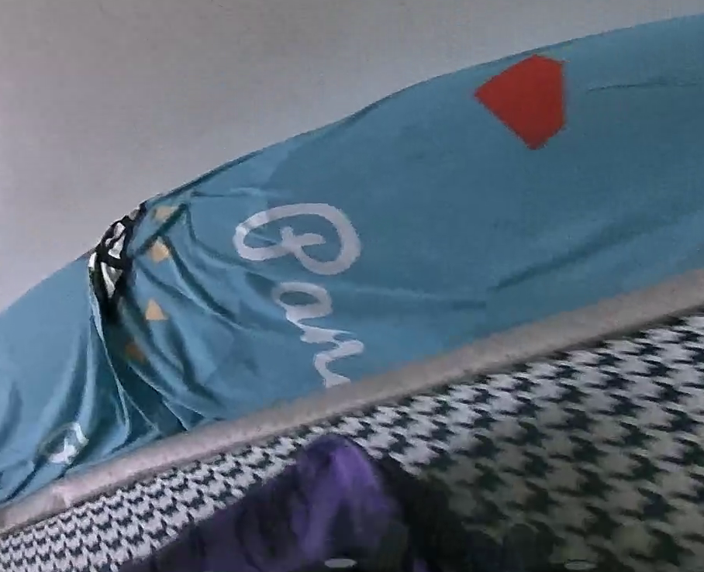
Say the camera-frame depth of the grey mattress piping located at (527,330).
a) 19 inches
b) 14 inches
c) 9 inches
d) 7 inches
b)
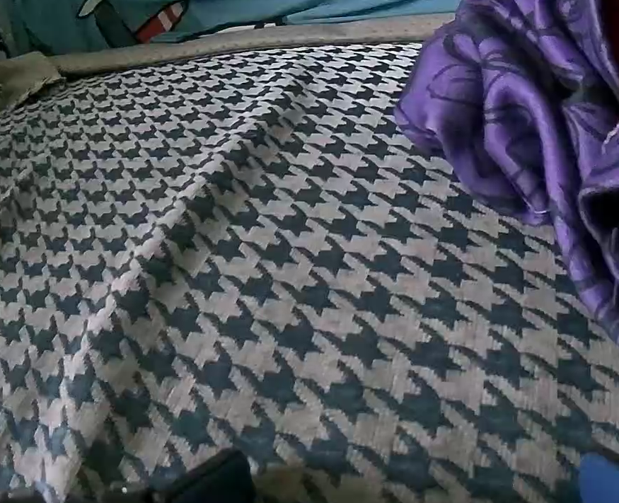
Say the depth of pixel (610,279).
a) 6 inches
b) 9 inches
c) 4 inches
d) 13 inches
a)
